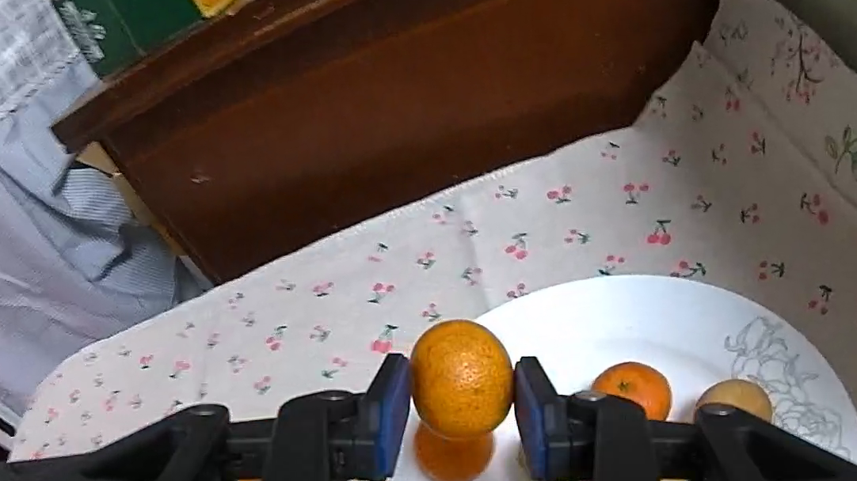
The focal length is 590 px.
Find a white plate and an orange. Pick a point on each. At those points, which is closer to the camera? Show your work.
White plate: at (702, 335), depth ≈ 22.3 cm
Orange: at (460, 368), depth ≈ 13.8 cm
Comparison: 13.8 < 22.3
Closer: orange
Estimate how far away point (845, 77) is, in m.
0.189
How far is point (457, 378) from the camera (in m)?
0.136
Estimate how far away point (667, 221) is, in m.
0.290
